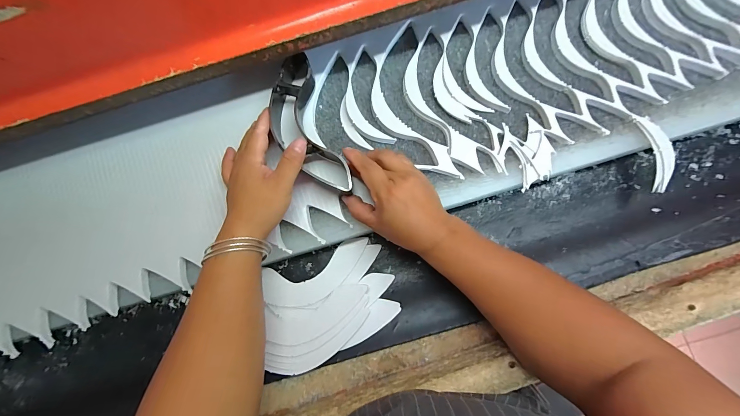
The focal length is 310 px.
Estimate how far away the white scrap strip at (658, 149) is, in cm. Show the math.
Edges: (643, 116), (663, 192)
Physical size ≈ 9.4 cm
Size in the image = √((663 − 643)² + (192 − 116)²) = 79 px
Depth = focal length × physical size / size in the image = 310 × 9.4 / 79 = 36.9 cm
